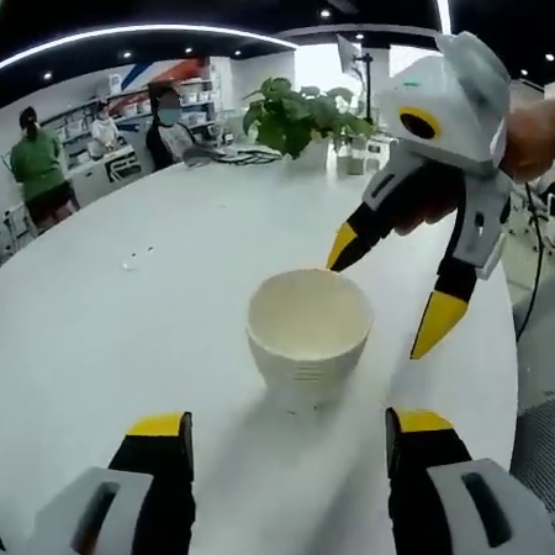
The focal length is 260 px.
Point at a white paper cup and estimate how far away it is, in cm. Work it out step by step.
Pixel: (310, 317)
Endpoints: (252, 355), (372, 315)
Size in the image = sqrt((372 - 252)^2 + (355 - 315)^2) = 126 px
Actual size: about 7.1 cm
Depth = focal length * actual size / size in the image = 260 * 7.1 / 126 = 14.7 cm
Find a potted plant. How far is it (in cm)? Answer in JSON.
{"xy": [296, 122], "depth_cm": 62.0}
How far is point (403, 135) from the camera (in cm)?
13.8
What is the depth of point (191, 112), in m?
4.26
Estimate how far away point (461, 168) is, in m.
0.13
